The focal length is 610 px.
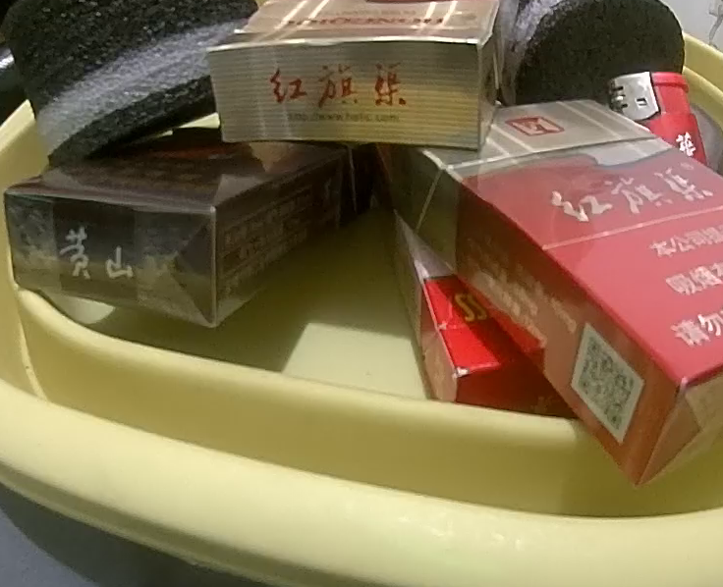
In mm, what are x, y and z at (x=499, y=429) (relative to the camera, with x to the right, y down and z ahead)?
(21, 20, 86)

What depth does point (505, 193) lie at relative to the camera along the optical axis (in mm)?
96

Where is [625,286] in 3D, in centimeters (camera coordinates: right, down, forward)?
(3.6, -0.2, 7.7)

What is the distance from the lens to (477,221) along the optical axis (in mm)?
99

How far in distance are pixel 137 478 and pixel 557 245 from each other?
0.218ft

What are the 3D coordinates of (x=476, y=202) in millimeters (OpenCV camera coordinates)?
(19, -15, 97)

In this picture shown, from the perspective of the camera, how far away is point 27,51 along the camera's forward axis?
0.120 metres

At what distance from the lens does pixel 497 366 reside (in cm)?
10.0

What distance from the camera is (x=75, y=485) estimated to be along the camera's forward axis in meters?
0.074

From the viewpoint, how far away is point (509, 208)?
92 mm

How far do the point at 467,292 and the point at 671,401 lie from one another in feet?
0.166

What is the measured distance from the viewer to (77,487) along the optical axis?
2.90 inches

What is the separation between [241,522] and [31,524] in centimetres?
7.4

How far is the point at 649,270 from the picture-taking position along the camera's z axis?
0.080m

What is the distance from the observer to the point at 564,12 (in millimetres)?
132

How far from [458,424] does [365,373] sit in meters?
0.046

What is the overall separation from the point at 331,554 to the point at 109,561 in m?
0.066
